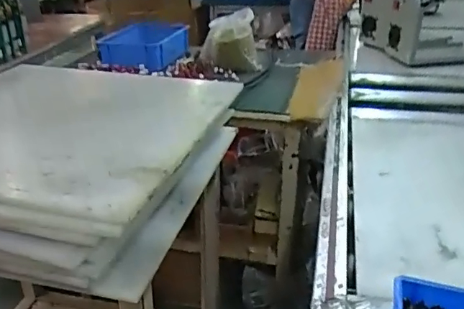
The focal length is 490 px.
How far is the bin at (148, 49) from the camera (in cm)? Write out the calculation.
Edges: (96, 45), (188, 45)
Physical size ≈ 29.7 cm
Size in the image = 188 - 96 = 92 px
Depth = focal length × physical size / size in the image = 490 × 29.7 / 92 = 158.2 cm
